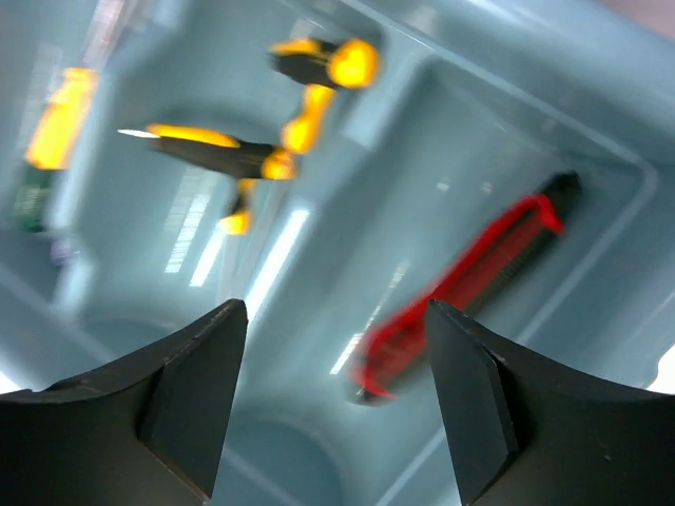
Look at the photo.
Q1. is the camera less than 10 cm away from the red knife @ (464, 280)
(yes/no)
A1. no

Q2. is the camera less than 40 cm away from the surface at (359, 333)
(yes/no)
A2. yes

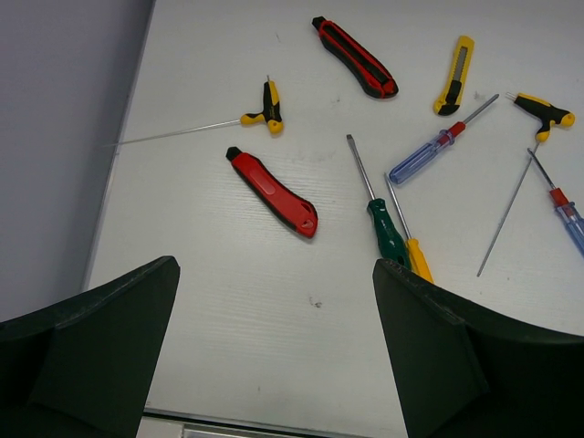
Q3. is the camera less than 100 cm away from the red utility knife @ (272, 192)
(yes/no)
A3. yes

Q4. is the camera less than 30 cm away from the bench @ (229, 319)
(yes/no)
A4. no

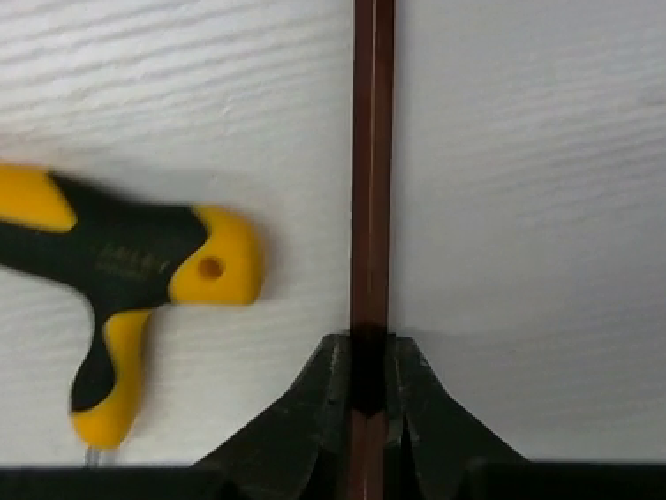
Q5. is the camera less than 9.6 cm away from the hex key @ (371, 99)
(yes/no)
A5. no

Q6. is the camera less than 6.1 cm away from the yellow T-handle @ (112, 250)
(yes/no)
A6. no

